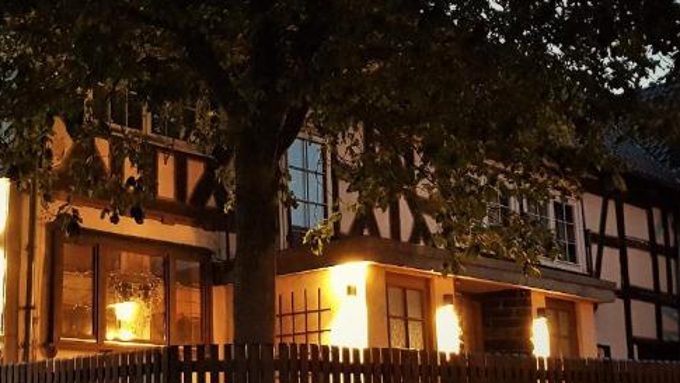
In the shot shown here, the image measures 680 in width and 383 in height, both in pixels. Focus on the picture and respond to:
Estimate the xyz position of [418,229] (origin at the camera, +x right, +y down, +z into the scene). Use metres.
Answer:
(1.17, 0.58, 16.82)

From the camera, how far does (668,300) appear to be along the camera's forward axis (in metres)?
26.7

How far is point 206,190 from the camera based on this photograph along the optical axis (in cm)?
1456

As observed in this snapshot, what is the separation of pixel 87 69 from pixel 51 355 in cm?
420

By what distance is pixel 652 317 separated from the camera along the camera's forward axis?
25.9 metres

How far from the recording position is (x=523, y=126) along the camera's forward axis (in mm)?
10790

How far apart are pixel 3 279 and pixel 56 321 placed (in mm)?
777

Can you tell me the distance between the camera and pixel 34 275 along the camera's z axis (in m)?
12.2

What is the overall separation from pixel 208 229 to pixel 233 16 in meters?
5.28

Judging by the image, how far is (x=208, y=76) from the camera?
32.9 ft

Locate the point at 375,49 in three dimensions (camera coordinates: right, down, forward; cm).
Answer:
(30, -124, 978)

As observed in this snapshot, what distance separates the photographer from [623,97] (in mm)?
9887

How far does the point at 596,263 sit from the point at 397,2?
1675cm

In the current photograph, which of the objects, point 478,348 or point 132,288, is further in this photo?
point 478,348

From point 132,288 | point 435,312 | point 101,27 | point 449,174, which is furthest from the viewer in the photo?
point 435,312

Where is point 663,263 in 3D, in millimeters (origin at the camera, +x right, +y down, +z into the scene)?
(7663, 1722, 27012)

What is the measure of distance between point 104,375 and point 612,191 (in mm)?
17230

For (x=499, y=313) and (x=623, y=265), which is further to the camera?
(x=623, y=265)

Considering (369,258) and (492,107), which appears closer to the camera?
(492,107)

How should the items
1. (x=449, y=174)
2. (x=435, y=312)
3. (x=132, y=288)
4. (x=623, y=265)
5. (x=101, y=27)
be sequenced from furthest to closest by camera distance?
(x=623, y=265) > (x=435, y=312) > (x=132, y=288) > (x=449, y=174) > (x=101, y=27)

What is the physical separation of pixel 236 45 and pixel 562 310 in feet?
33.0

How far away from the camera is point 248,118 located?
974 centimetres

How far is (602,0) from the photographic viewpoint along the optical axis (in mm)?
9043
